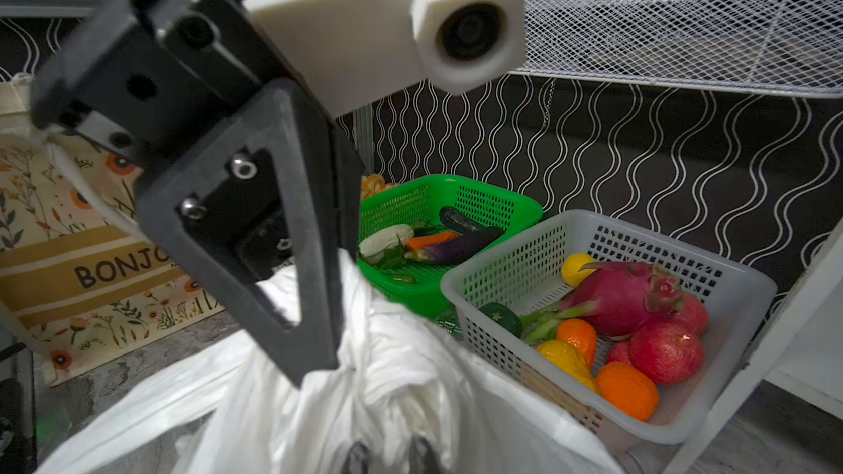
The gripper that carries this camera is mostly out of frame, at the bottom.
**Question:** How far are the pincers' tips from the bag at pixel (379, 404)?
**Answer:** 1.6 centimetres from the fingertips.

